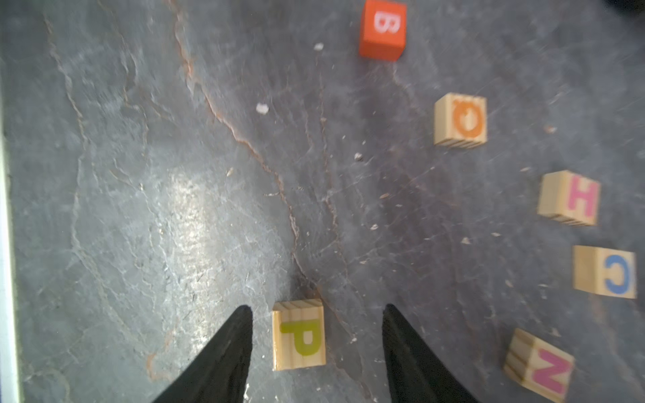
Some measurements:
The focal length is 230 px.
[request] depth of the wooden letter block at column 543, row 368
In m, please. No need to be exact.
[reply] Approximately 0.14 metres
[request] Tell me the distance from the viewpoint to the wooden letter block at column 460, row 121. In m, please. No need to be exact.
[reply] Approximately 0.15 metres
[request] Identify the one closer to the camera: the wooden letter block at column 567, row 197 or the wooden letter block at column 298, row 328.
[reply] The wooden letter block at column 298, row 328
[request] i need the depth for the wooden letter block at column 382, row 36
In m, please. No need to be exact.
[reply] Approximately 0.15 metres
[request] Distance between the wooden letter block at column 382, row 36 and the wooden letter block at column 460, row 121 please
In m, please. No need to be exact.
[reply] Approximately 0.08 metres
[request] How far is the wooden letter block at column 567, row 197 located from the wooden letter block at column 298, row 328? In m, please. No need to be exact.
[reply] Approximately 0.20 metres
